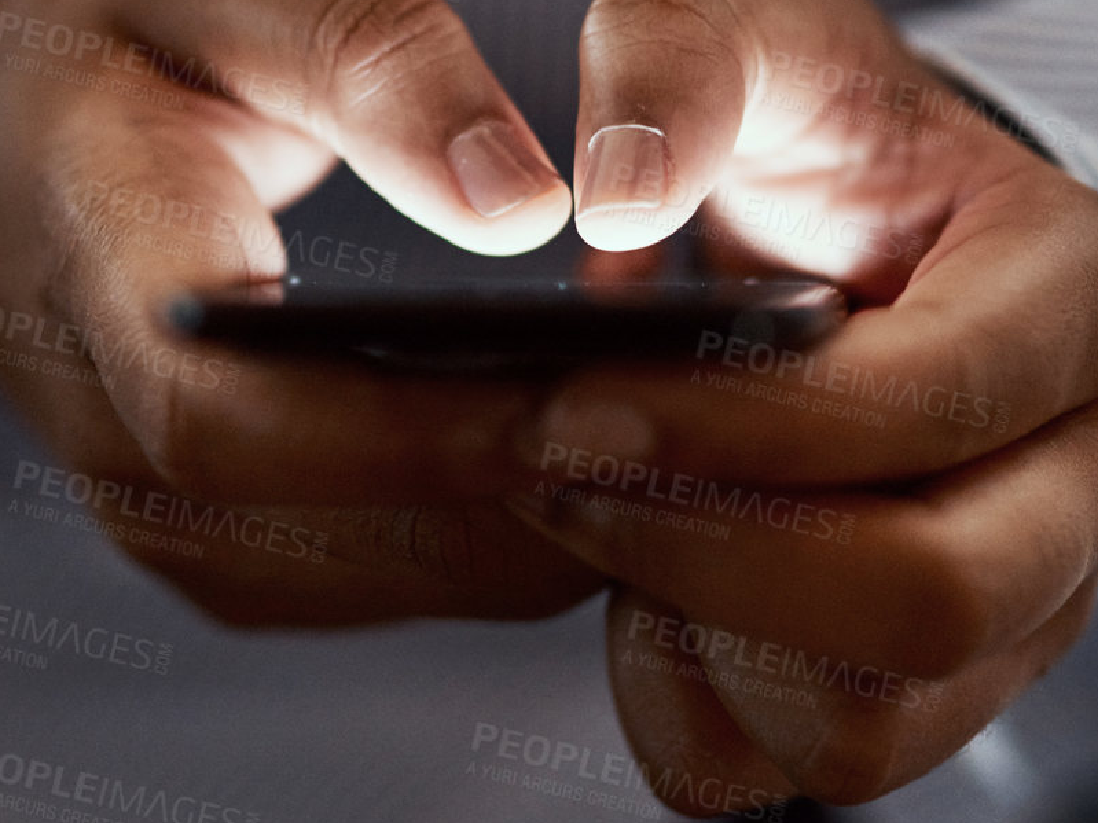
The estimated depth of the black smartphone located at (514, 322) from the camera is 16.7 cm.
